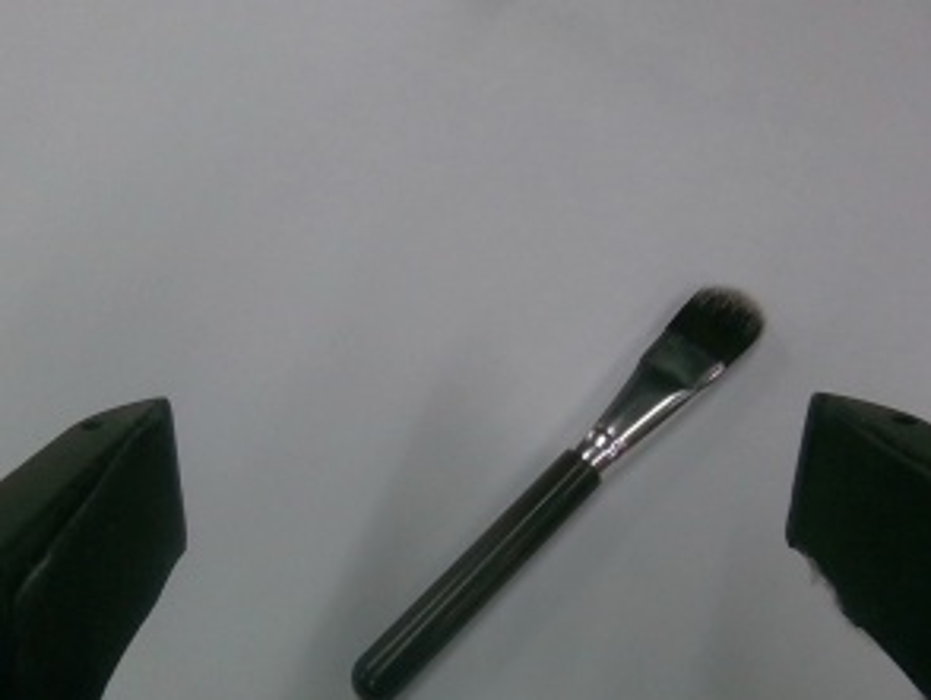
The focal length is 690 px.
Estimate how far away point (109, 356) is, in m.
0.194
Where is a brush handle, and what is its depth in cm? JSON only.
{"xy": [429, 625], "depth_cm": 15.6}
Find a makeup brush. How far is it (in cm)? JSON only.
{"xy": [714, 327], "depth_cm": 18.3}
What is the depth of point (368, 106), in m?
0.224
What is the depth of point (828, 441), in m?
0.087
